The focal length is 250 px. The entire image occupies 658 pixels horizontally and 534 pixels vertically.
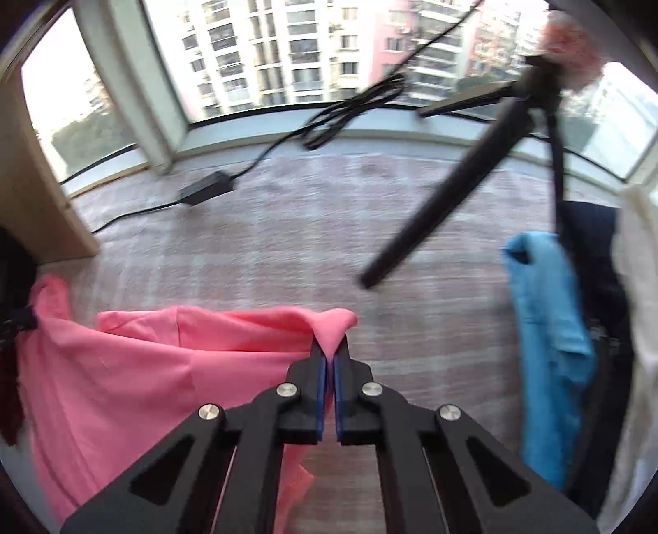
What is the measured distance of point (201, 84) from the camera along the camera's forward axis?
8.73 inches

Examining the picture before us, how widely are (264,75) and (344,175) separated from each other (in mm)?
184

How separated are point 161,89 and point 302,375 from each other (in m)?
0.328

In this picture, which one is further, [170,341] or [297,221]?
[297,221]

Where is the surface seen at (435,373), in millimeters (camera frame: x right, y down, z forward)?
(68, 64, 143)

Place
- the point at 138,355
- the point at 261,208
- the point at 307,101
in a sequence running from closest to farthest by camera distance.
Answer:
the point at 138,355 → the point at 261,208 → the point at 307,101

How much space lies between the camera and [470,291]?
0.162 metres

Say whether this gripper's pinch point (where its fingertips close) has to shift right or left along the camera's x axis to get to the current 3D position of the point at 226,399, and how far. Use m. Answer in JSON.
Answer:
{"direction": "left", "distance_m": 0.059}

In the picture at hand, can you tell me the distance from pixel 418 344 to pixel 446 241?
8.3 centimetres

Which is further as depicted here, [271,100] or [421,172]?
[271,100]

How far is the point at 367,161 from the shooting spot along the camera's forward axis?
0.729 ft

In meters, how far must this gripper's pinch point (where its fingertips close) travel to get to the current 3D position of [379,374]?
0.044

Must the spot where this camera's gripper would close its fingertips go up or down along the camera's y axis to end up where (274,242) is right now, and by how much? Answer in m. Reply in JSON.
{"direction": "up", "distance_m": 0.061}

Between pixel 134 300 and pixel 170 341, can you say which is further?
pixel 134 300

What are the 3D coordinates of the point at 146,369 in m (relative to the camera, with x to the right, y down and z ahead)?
(-0.117, 0.061, 0.122)

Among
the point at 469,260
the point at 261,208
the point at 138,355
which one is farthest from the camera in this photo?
the point at 261,208

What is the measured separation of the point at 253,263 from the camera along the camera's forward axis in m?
0.187

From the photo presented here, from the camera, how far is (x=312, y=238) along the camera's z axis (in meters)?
0.192

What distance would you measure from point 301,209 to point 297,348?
12.0cm

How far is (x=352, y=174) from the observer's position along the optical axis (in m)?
0.216

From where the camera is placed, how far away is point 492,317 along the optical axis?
0.152 metres

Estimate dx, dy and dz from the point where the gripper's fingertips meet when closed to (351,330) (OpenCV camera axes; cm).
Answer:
(1.3, 0.1, 3.1)

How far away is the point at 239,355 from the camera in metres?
0.126

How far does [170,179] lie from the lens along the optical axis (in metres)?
0.248

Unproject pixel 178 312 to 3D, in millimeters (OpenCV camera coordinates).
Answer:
(-95, 25, 137)

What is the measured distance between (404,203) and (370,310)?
0.095 m

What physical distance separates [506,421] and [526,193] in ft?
0.708
